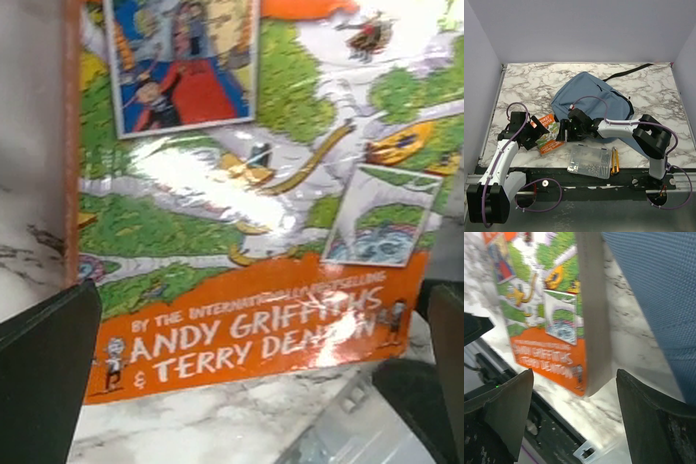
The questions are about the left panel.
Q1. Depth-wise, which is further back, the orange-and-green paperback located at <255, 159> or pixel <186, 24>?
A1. Probably the orange-and-green paperback located at <255, 159>.

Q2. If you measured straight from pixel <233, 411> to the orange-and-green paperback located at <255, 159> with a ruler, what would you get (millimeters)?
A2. My estimate is 146 mm.

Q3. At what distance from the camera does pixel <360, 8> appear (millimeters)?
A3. Looks like 156 mm.

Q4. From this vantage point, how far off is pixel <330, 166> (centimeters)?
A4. I'd say 18.1 cm.

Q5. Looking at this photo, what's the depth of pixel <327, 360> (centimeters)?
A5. Roughly 22.5 cm.

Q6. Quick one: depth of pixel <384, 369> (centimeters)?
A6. Its depth is about 18.8 cm.

